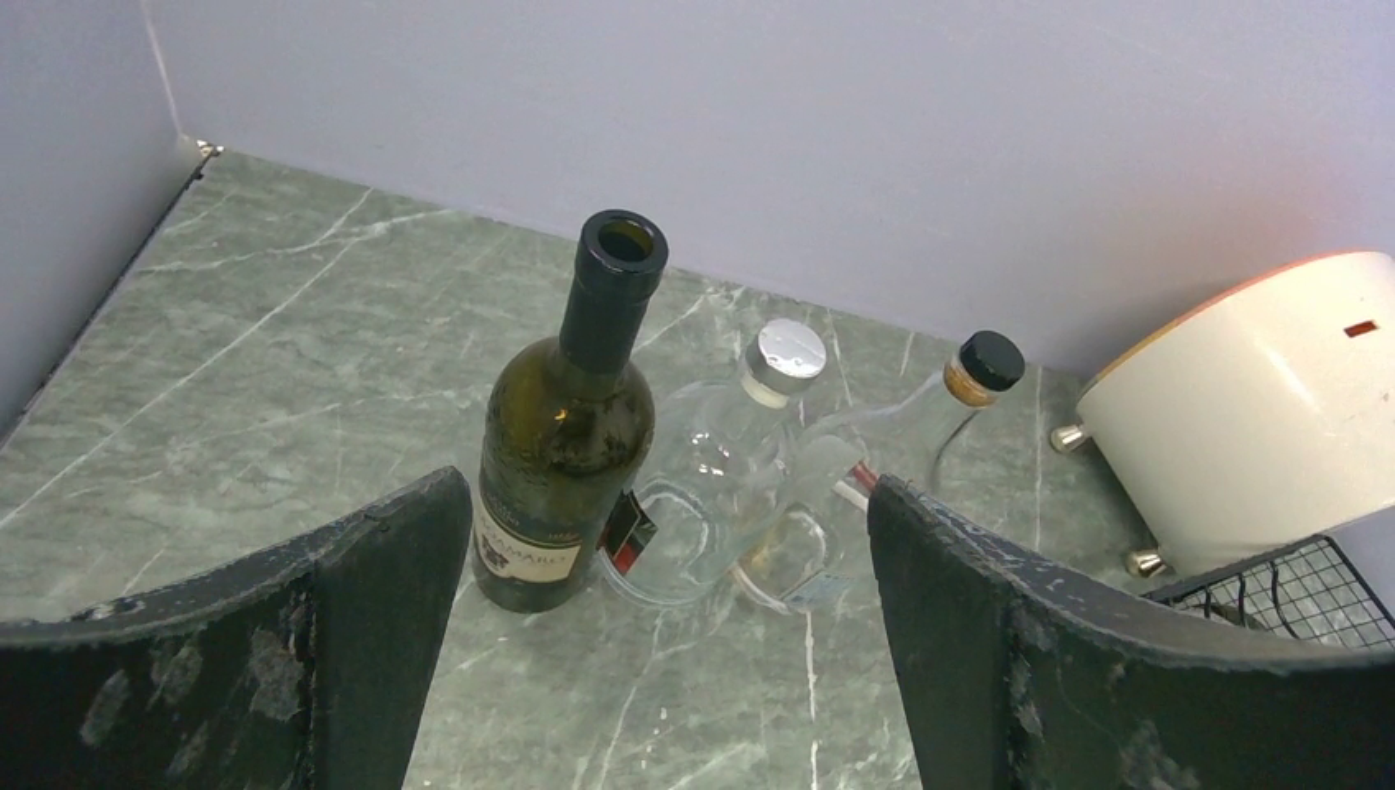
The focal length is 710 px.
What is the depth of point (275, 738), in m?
0.080
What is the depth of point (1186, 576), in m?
0.563
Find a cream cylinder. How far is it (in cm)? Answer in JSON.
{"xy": [1237, 418], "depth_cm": 49.7}
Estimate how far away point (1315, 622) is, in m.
0.651
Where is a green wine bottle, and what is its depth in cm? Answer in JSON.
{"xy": [568, 418], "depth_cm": 29.1}
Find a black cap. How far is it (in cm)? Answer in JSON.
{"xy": [991, 357], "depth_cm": 31.6}
